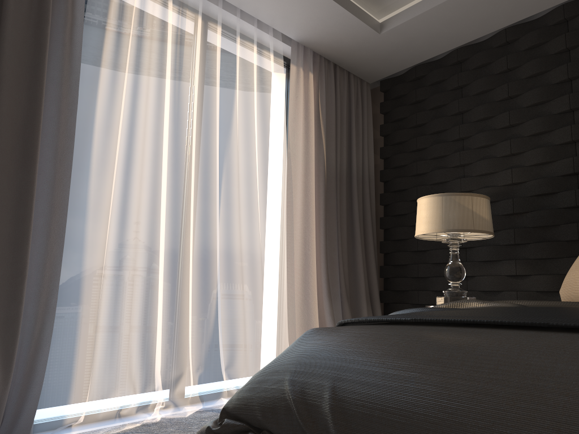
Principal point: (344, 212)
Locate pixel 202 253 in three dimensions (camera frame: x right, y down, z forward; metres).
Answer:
(-0.84, 0.24, 2.93)

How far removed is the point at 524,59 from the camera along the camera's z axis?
3320mm

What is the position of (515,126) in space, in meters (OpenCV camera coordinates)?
(1.15, -0.57, 3.33)

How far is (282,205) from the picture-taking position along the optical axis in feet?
11.4

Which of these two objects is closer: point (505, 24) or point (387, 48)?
point (505, 24)

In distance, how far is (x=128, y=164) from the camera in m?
2.61

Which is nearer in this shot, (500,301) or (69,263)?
(500,301)

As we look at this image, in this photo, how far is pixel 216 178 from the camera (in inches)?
117

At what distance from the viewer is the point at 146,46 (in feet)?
8.90

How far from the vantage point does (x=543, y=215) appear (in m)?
3.06

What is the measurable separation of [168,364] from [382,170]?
2269 millimetres

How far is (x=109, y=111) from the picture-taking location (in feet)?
8.29

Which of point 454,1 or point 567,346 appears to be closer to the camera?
point 567,346

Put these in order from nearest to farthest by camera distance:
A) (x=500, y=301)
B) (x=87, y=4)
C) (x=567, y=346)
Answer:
1. (x=567, y=346)
2. (x=500, y=301)
3. (x=87, y=4)

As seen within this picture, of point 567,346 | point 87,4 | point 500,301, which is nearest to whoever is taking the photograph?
point 567,346

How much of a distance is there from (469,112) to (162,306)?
244cm

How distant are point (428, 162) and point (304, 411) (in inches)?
114

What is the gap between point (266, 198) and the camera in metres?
3.37

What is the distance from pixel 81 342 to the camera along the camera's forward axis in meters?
2.31

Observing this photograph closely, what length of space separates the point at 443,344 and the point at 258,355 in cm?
234

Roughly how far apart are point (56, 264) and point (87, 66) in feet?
3.24

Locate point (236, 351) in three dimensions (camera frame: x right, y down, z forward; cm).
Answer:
(-66, 85, 302)

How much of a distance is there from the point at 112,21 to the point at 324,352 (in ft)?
7.40
